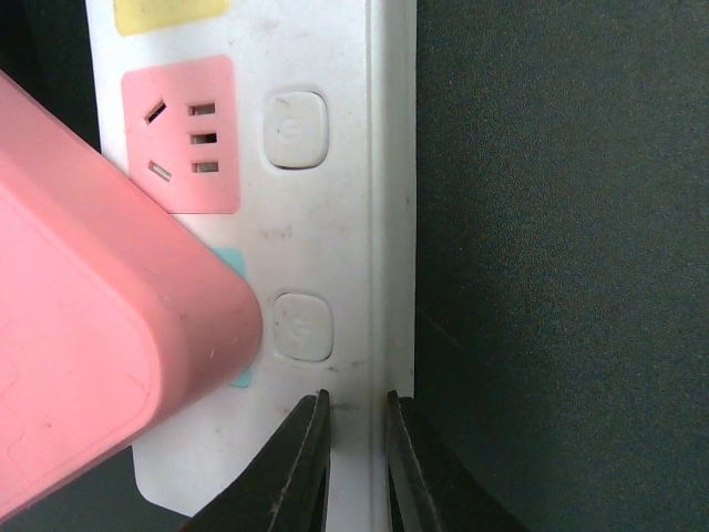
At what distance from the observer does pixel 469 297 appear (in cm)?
10.8

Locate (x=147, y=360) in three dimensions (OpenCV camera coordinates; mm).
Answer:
(-36, 16, 74)

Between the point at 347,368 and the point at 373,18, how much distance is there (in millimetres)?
67

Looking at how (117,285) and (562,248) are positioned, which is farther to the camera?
(562,248)

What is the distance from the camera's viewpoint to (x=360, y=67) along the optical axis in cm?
7.8

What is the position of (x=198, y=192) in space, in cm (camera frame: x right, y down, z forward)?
(-3.5, -1.7, 9.7)

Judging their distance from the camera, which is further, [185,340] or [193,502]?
[193,502]

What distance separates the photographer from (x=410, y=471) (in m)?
0.068

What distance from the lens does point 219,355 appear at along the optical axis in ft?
0.283

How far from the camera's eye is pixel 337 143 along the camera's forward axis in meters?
0.082

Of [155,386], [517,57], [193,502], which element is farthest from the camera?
[193,502]

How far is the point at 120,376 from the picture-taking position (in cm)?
7.7

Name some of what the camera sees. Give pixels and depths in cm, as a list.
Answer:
- socket (334, 222): 8.6 cm
- plug (101, 355): 7.7 cm

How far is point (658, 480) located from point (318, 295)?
0.290 ft

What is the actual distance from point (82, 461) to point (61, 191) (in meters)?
0.054

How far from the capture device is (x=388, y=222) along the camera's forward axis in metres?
0.085

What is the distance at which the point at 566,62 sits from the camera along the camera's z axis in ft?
0.300

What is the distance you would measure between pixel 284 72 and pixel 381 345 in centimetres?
5.7
